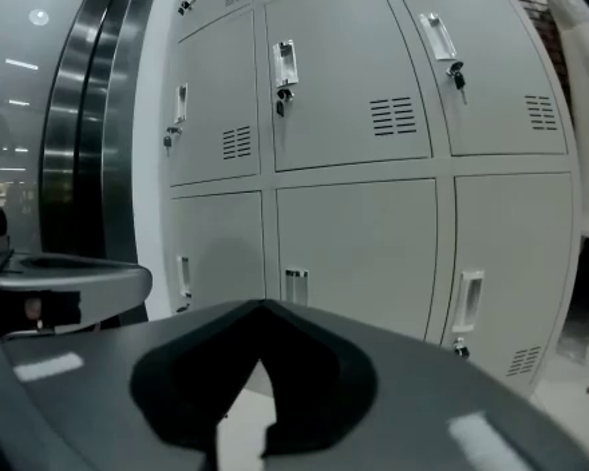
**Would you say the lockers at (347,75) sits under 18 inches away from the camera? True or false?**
True.

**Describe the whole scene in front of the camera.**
A bank of pale grey lockers fills most of the view, with handles, locks and slotted vents on the doors. Shiny metal and glass panels stand to the left, and dark gripper parts cover the bottom of the picture.

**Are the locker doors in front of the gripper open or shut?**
They are shut.

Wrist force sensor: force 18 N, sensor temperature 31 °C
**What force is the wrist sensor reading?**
18 N

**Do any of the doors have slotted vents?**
Yes, several of the doors have rows of narrow vent slots.

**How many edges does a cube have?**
A cube has 12 edges.

